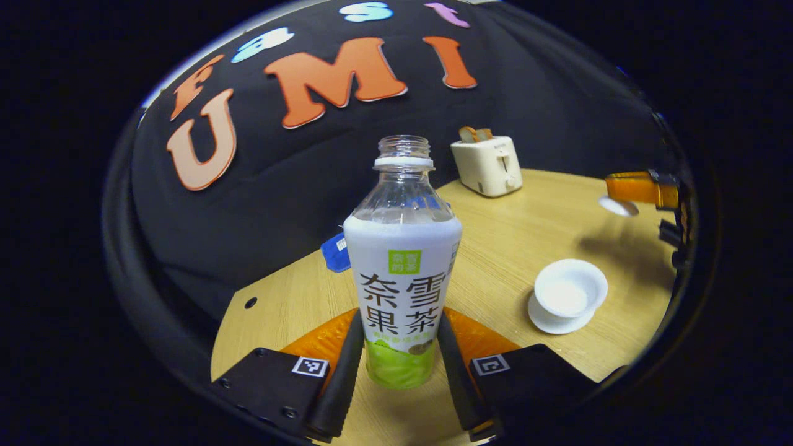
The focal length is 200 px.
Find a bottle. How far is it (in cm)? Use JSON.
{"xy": [403, 228], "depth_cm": 7.8}
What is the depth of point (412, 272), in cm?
8.2
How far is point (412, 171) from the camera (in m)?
0.09
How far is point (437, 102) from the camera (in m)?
0.37
